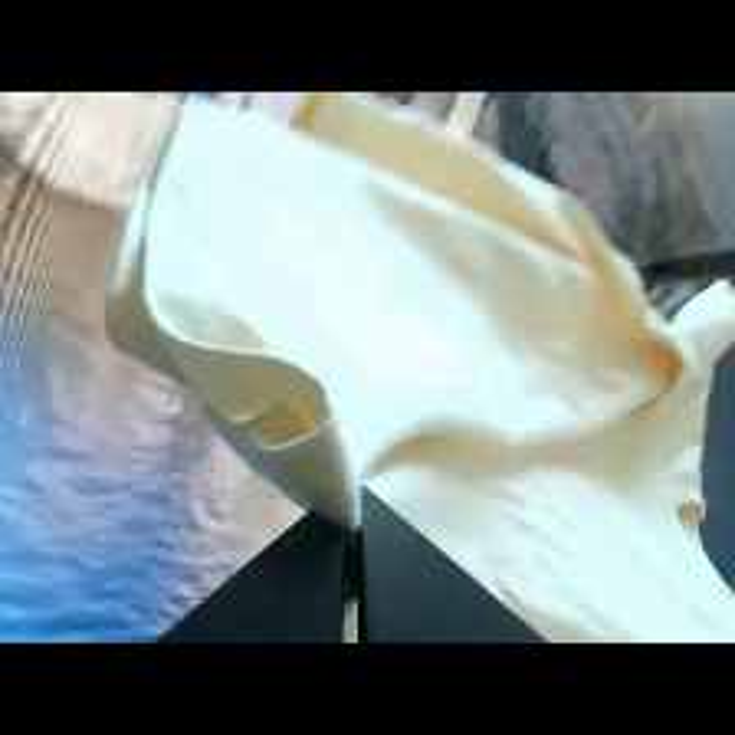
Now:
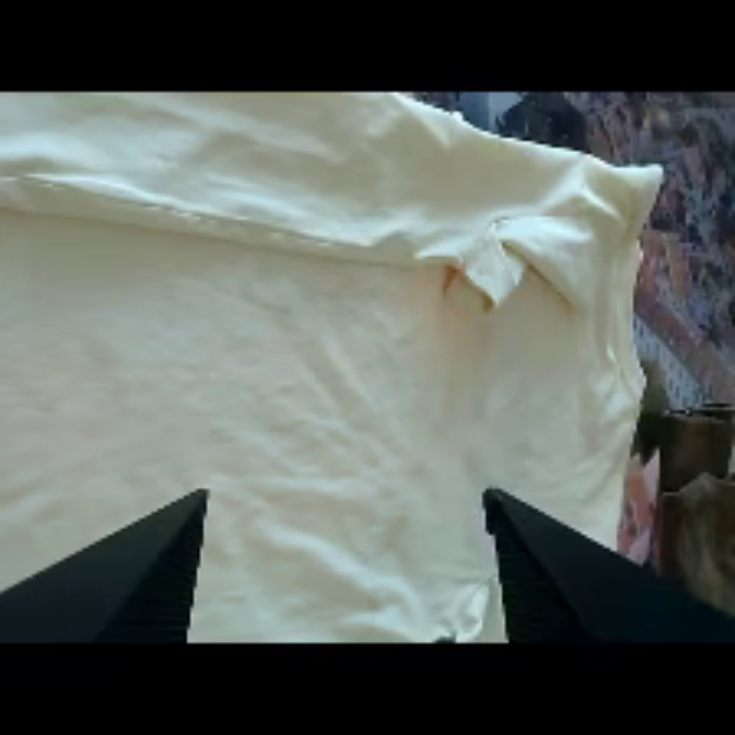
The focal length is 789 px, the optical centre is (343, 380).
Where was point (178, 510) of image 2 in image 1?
on the gripper
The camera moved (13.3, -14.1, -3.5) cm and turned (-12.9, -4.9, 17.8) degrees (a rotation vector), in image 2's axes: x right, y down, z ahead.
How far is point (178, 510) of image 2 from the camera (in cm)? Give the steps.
Match in image 1: it moves with the camera, so can't triangulate
Depth by eye ≈ 14.0 cm
